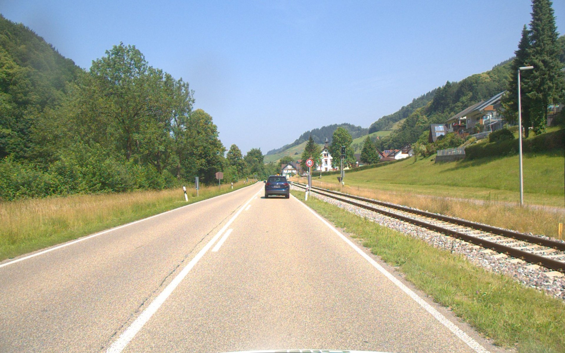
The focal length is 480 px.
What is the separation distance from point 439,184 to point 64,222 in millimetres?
45825

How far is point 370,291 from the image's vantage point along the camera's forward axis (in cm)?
655

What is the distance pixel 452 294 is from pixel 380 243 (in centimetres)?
506

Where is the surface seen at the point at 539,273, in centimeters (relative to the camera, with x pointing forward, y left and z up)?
(860, -457, -172)

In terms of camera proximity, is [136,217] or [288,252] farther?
[136,217]

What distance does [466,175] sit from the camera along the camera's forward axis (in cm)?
5352

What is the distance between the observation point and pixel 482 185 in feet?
141

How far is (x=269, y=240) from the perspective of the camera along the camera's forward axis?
1191 cm

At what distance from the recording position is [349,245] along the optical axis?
36.8 ft

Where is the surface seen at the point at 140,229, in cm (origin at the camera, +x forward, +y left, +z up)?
(1503, 464, -168)

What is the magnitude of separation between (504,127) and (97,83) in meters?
58.9

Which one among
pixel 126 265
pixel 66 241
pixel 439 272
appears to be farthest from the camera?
pixel 66 241

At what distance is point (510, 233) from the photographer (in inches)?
574

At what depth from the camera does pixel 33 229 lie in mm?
12392

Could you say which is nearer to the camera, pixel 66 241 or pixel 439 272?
pixel 439 272

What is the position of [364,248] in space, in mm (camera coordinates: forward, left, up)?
(10715, -1751, -1611)

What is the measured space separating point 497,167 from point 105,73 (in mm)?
45604

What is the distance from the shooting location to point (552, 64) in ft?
178

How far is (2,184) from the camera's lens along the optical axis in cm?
3303

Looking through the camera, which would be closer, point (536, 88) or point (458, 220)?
point (458, 220)

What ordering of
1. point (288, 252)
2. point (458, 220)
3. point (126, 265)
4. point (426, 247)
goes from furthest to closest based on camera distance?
1. point (458, 220)
2. point (426, 247)
3. point (288, 252)
4. point (126, 265)

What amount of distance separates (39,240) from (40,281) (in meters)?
5.49

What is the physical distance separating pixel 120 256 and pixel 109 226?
7.04m
